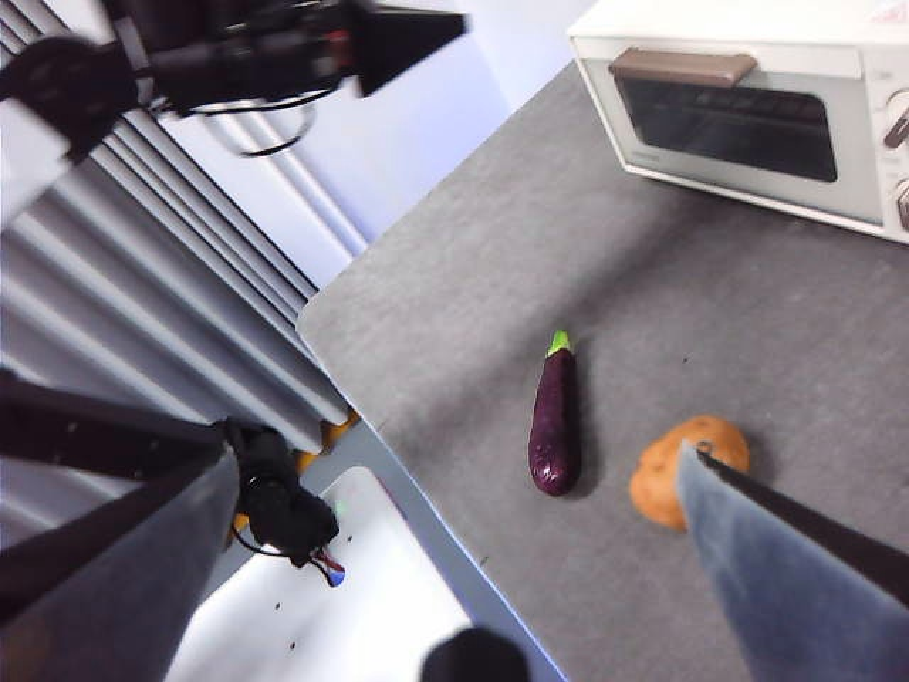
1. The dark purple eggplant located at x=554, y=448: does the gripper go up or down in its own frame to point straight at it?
down
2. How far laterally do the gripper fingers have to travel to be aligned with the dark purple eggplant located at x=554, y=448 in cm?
7.5 to the right
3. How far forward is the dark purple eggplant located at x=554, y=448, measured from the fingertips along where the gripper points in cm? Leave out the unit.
34.9
